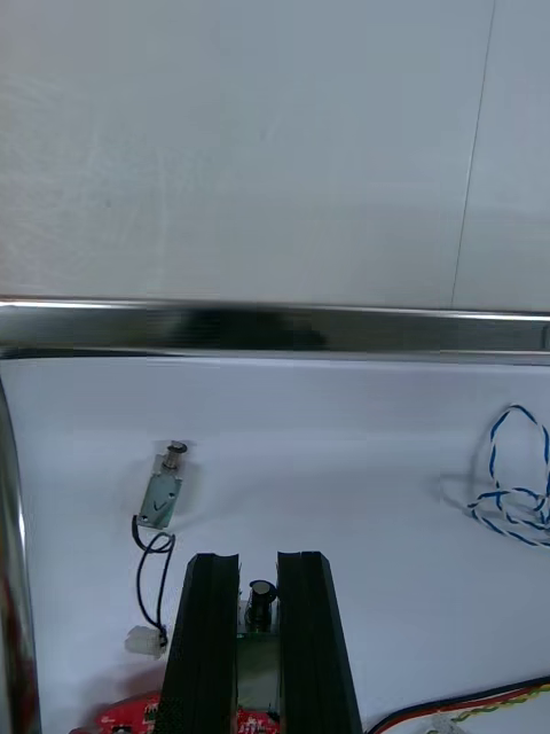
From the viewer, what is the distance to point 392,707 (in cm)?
19.2

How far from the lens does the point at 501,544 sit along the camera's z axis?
17.5 centimetres

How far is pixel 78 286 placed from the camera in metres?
0.134

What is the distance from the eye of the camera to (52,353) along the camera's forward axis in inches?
5.21

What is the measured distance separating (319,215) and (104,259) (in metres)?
0.065

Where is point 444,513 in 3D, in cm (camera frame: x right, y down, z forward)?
(6.7, 5.9, 16.8)

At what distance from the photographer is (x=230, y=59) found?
12.2cm

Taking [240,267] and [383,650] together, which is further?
[383,650]

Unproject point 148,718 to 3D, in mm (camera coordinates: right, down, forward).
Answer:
(-42, 130, 160)

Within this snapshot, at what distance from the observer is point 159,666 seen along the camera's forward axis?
172 mm

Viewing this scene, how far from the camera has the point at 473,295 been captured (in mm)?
149

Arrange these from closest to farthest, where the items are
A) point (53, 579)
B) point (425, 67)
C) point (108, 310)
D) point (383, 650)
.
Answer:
point (108, 310) → point (425, 67) → point (53, 579) → point (383, 650)

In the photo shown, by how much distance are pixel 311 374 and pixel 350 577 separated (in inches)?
3.30

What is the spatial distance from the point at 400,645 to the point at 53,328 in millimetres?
181

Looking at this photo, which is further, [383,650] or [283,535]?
[383,650]

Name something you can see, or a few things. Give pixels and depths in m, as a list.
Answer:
- white plug (144, 642): 0.168 m

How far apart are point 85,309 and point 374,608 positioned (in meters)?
0.156

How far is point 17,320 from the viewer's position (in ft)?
0.346
